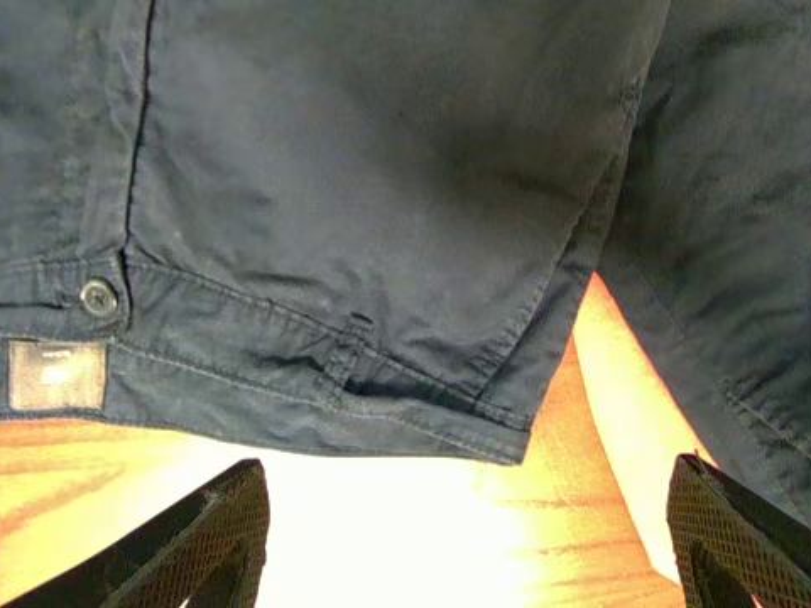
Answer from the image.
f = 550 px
hmm, the button at (x=95, y=296)... left of my hand or right?
My answer: left.
Project the fingertip-to-button at (x=95, y=296) vector onto the approach axis: how long is it?
Roughly 149 mm ahead of the tips.
